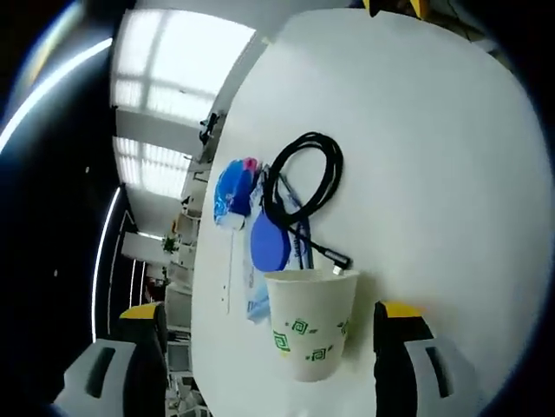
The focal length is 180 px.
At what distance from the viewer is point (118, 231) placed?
3989mm

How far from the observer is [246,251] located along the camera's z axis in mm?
300

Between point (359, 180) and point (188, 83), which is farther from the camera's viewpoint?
point (188, 83)

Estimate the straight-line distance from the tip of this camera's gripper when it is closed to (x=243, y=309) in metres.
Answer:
0.227

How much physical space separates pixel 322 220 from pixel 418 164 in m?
0.118

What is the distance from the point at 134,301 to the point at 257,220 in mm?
5863

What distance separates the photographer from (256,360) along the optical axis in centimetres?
23.3

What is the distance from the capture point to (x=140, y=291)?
402.0 centimetres

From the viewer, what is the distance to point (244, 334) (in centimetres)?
28.4

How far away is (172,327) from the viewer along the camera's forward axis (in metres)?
1.348

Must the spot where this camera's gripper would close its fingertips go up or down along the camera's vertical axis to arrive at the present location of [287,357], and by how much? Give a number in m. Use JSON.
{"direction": "down", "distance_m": 0.048}

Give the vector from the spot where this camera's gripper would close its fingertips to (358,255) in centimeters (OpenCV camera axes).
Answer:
(7.6, -1.9, 2.3)

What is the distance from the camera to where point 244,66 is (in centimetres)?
153.7

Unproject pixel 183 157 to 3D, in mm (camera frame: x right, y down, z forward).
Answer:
(-1760, -1181, 3041)

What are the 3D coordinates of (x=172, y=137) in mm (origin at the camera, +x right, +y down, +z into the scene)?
(-1759, -1392, 2528)

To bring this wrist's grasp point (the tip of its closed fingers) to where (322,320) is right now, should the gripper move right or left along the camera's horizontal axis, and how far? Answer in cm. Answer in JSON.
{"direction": "right", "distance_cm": 3.3}

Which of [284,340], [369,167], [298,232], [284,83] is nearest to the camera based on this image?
[284,340]

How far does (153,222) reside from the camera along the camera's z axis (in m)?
5.081

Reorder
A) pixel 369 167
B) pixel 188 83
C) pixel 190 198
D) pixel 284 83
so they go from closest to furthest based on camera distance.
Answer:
1. pixel 369 167
2. pixel 284 83
3. pixel 188 83
4. pixel 190 198

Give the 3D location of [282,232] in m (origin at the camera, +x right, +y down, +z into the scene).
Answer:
(0.009, 0.016, 0.230)

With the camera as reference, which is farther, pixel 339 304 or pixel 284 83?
pixel 284 83

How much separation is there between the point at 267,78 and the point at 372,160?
2.405 ft

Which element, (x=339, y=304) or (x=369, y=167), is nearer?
(x=339, y=304)

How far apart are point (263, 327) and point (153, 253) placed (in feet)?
19.496

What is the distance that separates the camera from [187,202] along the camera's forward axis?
3325 millimetres

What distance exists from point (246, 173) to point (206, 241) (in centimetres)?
47.1
